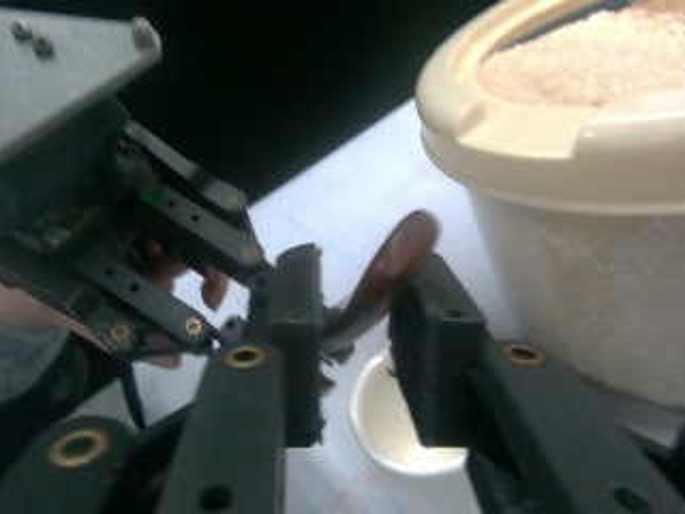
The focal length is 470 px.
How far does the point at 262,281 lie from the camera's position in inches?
6.34

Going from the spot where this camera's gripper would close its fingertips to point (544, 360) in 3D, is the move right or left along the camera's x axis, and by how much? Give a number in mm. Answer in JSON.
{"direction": "right", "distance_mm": 28}

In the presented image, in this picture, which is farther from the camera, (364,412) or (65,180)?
(364,412)

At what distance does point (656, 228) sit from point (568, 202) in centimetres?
2.8

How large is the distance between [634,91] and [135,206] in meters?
0.172

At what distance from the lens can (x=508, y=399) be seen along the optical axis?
0.063 metres

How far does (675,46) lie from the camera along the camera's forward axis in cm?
19.2

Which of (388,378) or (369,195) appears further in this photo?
(369,195)

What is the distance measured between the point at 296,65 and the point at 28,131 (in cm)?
106.4

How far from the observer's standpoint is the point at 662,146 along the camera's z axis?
0.380 ft

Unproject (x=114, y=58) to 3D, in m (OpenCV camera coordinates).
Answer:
(-0.067, -0.058, 0.132)

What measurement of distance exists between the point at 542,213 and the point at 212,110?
1049mm

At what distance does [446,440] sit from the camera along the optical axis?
79 millimetres

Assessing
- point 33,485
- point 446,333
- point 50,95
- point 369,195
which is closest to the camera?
point 33,485

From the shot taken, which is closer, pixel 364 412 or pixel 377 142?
pixel 364 412

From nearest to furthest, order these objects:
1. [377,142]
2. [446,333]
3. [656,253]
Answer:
1. [446,333]
2. [656,253]
3. [377,142]

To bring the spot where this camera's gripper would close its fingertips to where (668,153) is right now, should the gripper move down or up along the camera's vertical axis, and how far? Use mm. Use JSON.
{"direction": "up", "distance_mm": 31}

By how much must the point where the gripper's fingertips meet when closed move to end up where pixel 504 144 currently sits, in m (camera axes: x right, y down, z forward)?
(0.048, -0.041, 0.034)

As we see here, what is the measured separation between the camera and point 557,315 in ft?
0.648

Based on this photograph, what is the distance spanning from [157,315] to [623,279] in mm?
154

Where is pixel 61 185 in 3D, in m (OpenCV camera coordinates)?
(-0.097, -0.025, 0.154)

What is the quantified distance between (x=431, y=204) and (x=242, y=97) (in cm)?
82.2

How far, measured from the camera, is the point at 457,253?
0.348m

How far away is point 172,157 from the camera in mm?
173

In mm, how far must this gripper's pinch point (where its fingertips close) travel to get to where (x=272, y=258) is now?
334

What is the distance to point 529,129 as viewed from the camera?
0.144 m

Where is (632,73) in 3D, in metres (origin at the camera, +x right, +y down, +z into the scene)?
(0.098, -0.062, 0.163)
